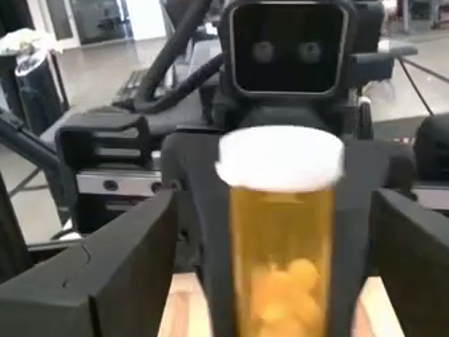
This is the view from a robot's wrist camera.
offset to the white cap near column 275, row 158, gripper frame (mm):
1 left, 15 up, 3 back
